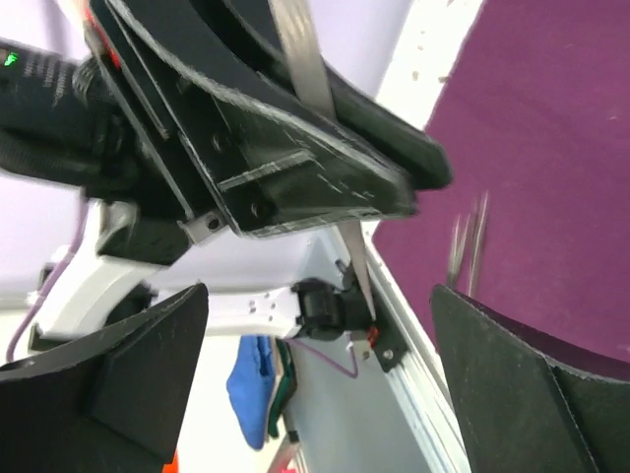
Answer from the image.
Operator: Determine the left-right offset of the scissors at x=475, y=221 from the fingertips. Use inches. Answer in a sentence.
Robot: For the fingers to line up with the scissors at x=475, y=221, the hand should shift 7.0 in to the right.
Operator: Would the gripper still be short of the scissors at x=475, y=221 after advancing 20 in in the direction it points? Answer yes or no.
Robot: no
